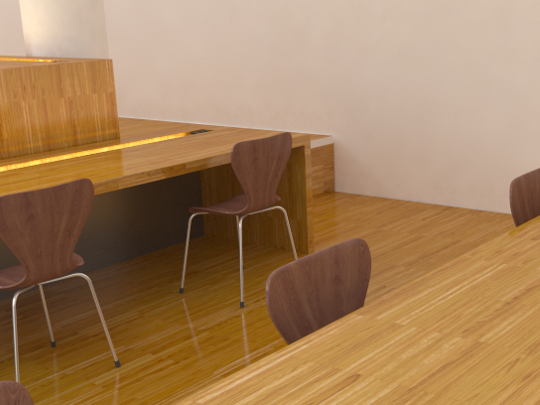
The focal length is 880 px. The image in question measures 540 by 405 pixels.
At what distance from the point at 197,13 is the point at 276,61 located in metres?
0.77

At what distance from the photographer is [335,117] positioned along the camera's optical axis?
5.80m

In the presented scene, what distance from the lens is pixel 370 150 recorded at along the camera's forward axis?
223 inches

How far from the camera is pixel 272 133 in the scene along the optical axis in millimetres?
4440

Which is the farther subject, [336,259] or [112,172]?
[112,172]

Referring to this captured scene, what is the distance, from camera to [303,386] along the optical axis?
1.52 metres

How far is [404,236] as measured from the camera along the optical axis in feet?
15.5

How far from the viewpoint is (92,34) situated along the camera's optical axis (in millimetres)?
4826

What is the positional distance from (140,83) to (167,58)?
0.37m

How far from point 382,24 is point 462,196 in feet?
3.79

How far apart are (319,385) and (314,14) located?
14.8ft

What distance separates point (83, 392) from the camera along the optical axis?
9.79 ft

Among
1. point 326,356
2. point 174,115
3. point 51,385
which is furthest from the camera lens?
point 174,115

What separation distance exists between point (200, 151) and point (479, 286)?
2187 mm

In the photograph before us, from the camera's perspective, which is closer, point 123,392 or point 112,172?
point 123,392

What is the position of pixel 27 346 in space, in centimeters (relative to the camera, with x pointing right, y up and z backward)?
(-92, -55, -342)

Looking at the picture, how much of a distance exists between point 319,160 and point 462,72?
1.11 m

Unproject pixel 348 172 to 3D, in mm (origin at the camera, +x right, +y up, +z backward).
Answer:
(522, 199, -5817)

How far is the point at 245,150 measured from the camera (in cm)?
364

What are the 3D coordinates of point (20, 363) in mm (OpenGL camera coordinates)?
(-904, -589, -3264)

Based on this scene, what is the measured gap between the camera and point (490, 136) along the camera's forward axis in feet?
16.7

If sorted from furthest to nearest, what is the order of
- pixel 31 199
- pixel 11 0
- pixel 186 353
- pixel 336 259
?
pixel 11 0
pixel 186 353
pixel 31 199
pixel 336 259

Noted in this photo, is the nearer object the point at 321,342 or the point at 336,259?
the point at 321,342
